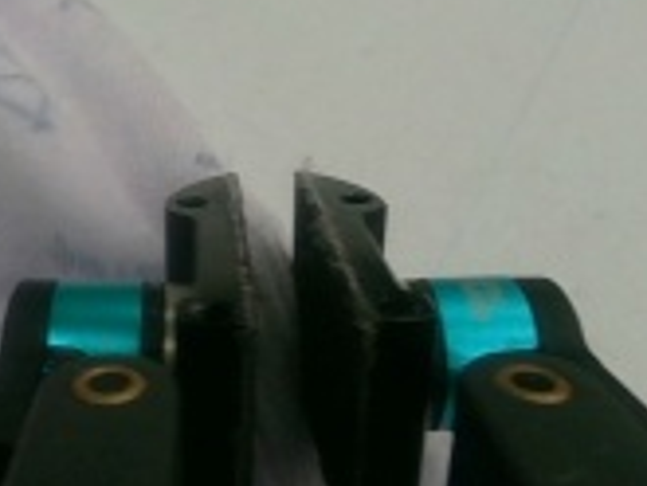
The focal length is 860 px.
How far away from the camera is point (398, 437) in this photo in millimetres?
81

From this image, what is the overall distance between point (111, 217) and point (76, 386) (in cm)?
5.3

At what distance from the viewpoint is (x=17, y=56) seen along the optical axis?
127 millimetres

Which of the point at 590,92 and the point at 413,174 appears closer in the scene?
the point at 413,174

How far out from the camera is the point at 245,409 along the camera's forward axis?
7.9cm

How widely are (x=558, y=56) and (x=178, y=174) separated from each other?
13.4 centimetres

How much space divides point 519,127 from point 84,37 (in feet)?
0.368

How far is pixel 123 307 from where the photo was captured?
80mm

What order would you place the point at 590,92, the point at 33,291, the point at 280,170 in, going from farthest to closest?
the point at 590,92 > the point at 280,170 > the point at 33,291

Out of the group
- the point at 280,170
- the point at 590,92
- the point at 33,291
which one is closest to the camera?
the point at 33,291

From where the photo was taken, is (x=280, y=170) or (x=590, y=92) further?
(x=590, y=92)

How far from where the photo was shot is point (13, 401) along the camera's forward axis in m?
0.070

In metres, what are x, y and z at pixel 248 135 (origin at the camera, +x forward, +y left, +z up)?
(0.189, 0.017, 0.024)

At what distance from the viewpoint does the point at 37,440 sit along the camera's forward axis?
0.197ft

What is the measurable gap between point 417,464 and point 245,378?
18mm

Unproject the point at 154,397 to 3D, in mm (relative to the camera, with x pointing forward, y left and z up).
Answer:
(66, 13, -12)

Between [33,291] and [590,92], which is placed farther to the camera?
[590,92]

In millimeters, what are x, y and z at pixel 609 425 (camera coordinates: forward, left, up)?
(69, -21, -14)

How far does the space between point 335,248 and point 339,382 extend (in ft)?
0.045

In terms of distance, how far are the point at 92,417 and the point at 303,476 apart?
0.042 m

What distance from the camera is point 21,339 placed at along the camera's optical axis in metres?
0.076

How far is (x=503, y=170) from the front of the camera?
200 millimetres

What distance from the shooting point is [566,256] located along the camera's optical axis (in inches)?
7.53
